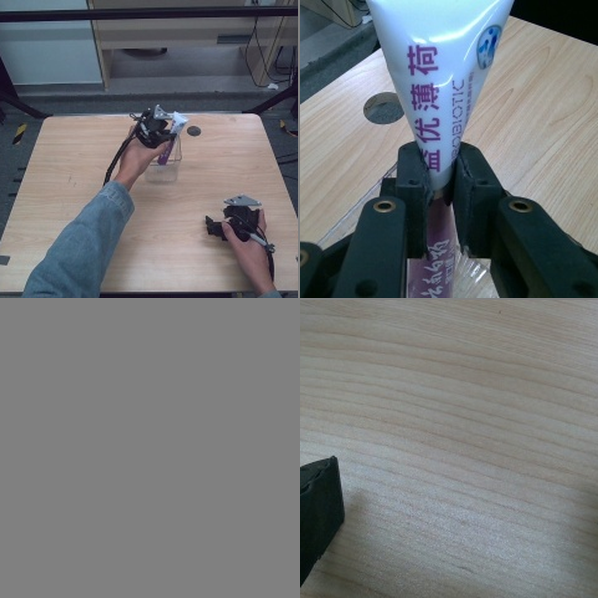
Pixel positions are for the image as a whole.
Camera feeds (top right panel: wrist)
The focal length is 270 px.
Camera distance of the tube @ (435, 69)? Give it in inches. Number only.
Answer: 2.8
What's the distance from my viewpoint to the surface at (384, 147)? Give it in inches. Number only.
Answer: 10.6
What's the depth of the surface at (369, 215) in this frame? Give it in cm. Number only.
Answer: 6.6
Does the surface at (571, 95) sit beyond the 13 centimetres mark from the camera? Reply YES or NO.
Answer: YES
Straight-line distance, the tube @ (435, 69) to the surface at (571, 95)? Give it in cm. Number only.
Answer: 28.7
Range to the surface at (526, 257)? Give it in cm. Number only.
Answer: 5.9
